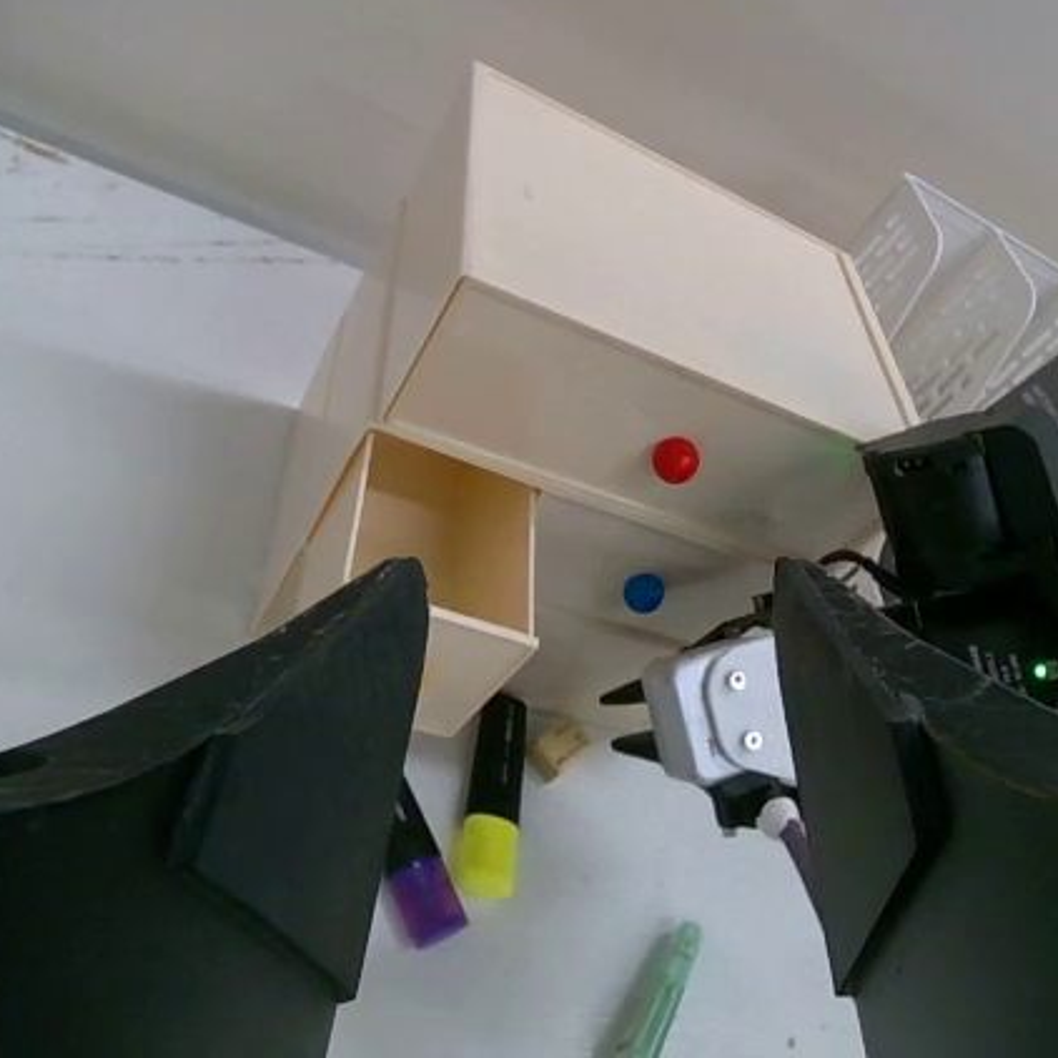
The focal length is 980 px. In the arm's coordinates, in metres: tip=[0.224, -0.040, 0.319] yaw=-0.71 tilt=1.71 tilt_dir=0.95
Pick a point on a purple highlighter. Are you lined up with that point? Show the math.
Purple highlighter: pixel (427, 888)
Going straight down, the gripper lands: below the picture
Error right in the picture ≈ 0.086 m
Error up in the picture ≈ 0.095 m
Picture right, in the arm's axes = (cos(yaw), sin(yaw)) = (cos(-0.71), sin(-0.71)) = (0.758, -0.652)
Picture up, in the arm's axes = (-sin(yaw), cos(yaw)) = (0.652, 0.758)
Move = error right × picture right + error up × picture up = 0.086 × (0.758, -0.652) + 0.095 × (0.652, 0.758) = (0.127, 0.016) m
New position = tip + move = (0.224, -0.040) + (0.127, 0.016) = (0.351, -0.024) m
Length of the move = √(0.127² + 0.016²) = 0.128 m
Lined up (within 0.02 m)? 0.128 ≥ 0.02, so no
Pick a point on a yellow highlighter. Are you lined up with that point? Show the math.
Yellow highlighter: pixel (492, 798)
Going straight down, the gripper lands: below the picture
Error right in the picture ≈ 0.111 m
Error up in the picture ≈ 0.145 m
Picture right, in the arm's axes = (cos(yaw), sin(yaw)) = (cos(-0.71), sin(-0.71)) = (0.758, -0.652)
Picture up, in the arm's axes = (-sin(yaw), cos(yaw)) = (0.652, 0.758)
Move = error right × picture right + error up × picture up = 0.111 × (0.758, -0.652) + 0.145 × (0.652, 0.758) = (0.179, 0.038) m
New position = tip + move = (0.224, -0.040) + (0.179, 0.038) = (0.403, -0.002) m
Length of the move = √(0.179² + 0.038²) = 0.183 m
Lined up (within 0.02 m)? 0.183 ≥ 0.02, so no
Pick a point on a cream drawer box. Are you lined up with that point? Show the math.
Cream drawer box: pixel (625, 334)
Going straight down, the gripper lands: below the picture
Error right in the picture ≈ 0.050 m
Error up in the picture ≈ 0.203 m
Picture right, in the arm's axes = (cos(yaw), sin(yaw)) = (cos(-0.71), sin(-0.71)) = (0.758, -0.652)
Picture up, in the arm's axes = (-sin(yaw), cos(yaw)) = (0.652, 0.758)
Move = error right × picture right + error up × picture up = 0.050 × (0.758, -0.652) + 0.203 × (0.652, 0.758) = (0.170, 0.121) m
New position = tip + move = (0.224, -0.040) + (0.170, 0.121) = (0.394, 0.081) m
Length of the move = √(0.170² + 0.121²) = 0.209 m
Lined up (within 0.02 m)? 0.209 ≥ 0.02, so no
